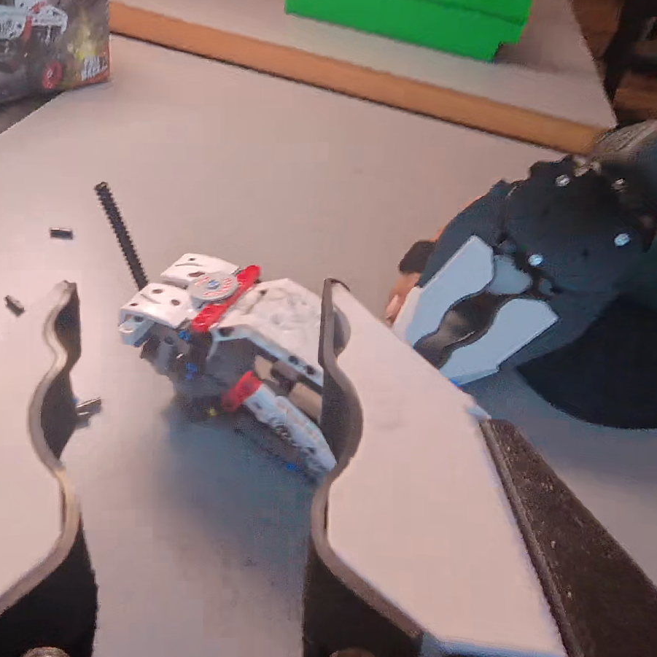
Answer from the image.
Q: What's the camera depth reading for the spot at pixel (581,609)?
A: About 7.2 cm.
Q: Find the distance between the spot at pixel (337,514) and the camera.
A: About 7.8 cm.
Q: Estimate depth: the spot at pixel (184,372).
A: About 27.5 cm.
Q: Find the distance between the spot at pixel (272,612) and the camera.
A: About 24.9 cm.
